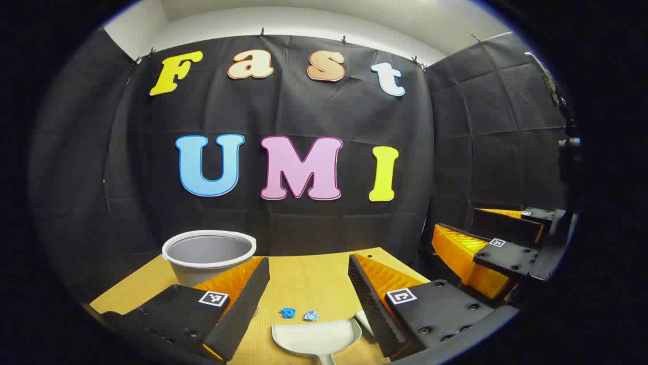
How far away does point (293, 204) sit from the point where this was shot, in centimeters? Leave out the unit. 73.2
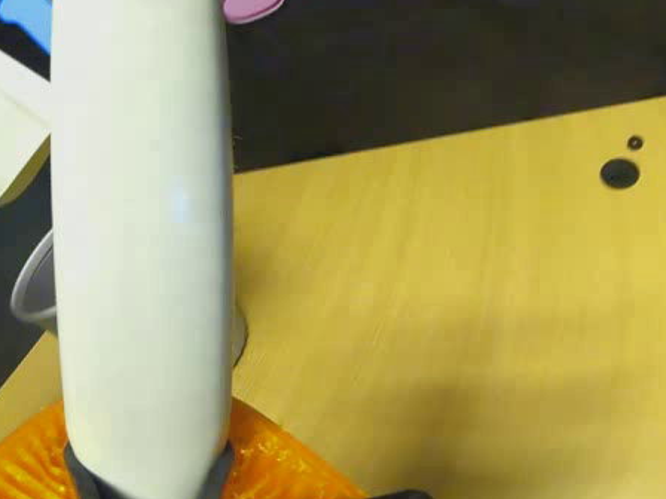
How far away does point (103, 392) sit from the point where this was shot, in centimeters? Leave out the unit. 8.0
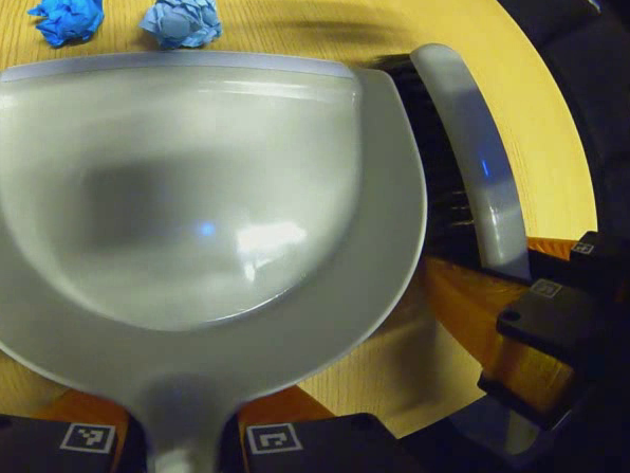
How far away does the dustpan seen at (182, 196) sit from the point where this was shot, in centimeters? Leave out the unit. 11.5
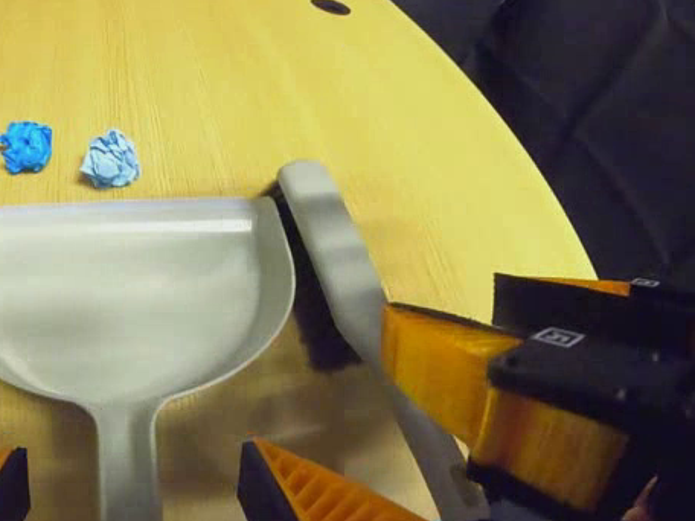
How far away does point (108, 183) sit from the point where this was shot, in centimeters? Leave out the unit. 22.6
